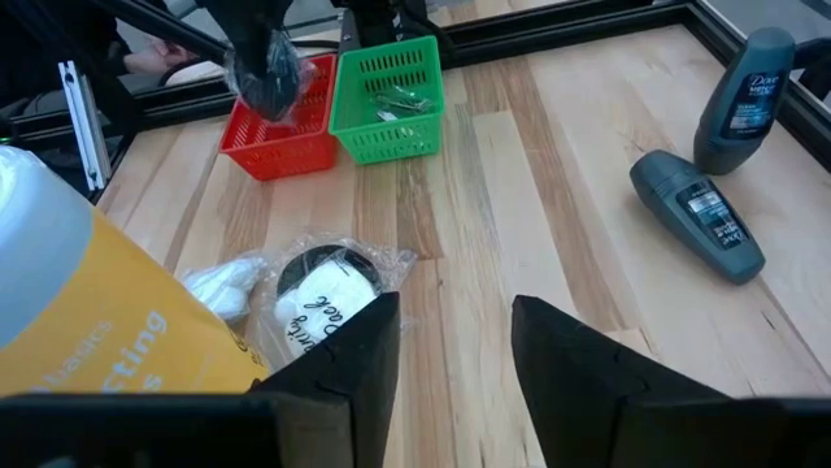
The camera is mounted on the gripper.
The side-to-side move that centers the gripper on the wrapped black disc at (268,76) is 146 millimetres left.
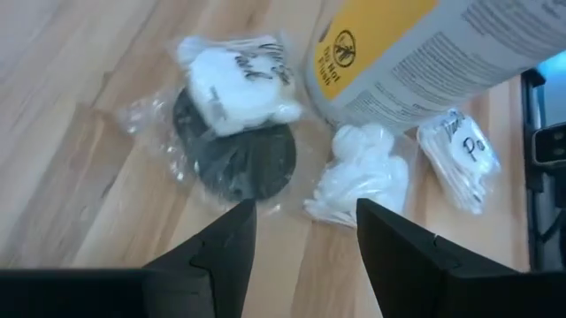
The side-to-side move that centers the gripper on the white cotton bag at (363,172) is 42 millimetres right.
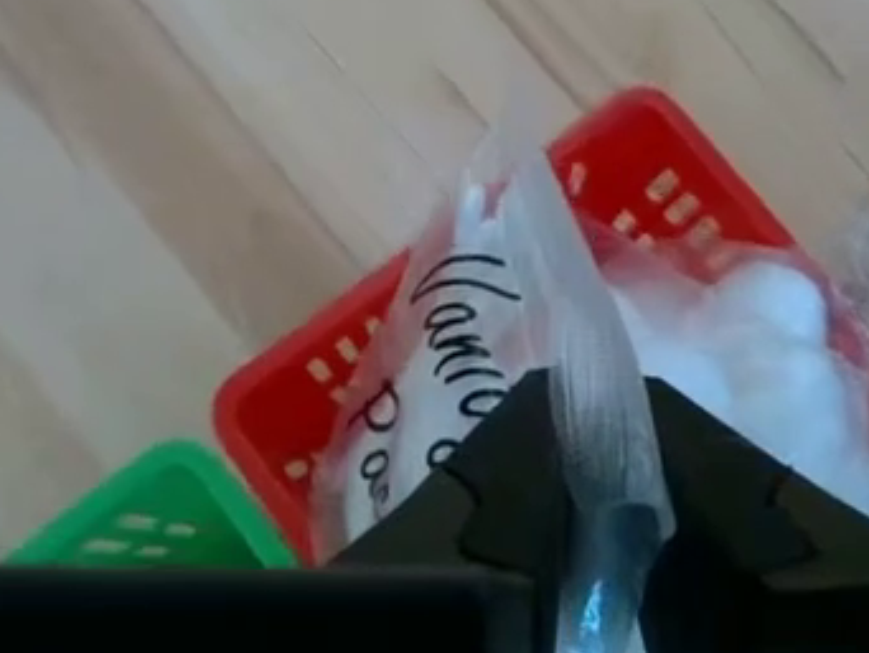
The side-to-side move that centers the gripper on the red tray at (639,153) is 17 millimetres right.
